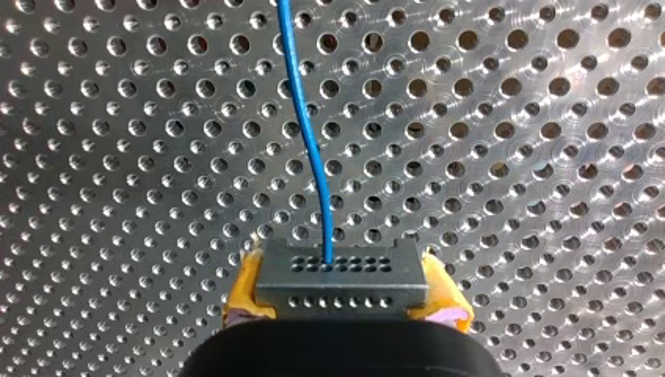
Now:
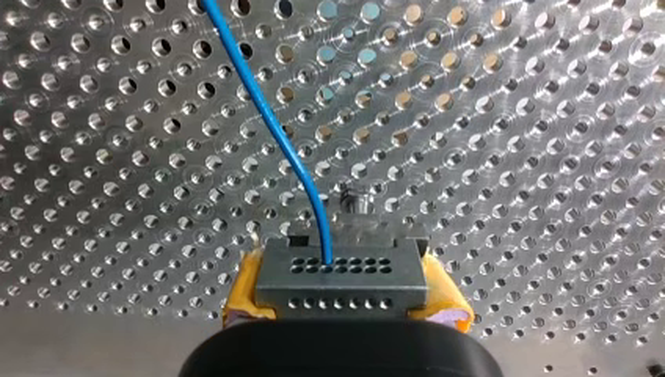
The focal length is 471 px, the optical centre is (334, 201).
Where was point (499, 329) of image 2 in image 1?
out of view
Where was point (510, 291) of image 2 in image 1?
out of view
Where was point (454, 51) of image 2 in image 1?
out of view
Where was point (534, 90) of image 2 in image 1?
out of view
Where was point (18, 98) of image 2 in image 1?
out of view
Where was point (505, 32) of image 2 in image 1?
out of view
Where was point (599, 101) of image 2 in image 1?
out of view
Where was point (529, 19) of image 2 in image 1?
out of view
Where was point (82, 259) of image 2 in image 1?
out of view
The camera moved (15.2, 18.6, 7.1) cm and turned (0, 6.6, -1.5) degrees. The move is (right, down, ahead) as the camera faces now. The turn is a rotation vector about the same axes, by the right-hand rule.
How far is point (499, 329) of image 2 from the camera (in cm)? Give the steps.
Same point in image 1: out of view, so can't triangulate
Estimated depth ≈ 30.9 cm
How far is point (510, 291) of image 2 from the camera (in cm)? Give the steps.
Same point in image 1: out of view, so can't triangulate
Estimated depth ≈ 29.4 cm
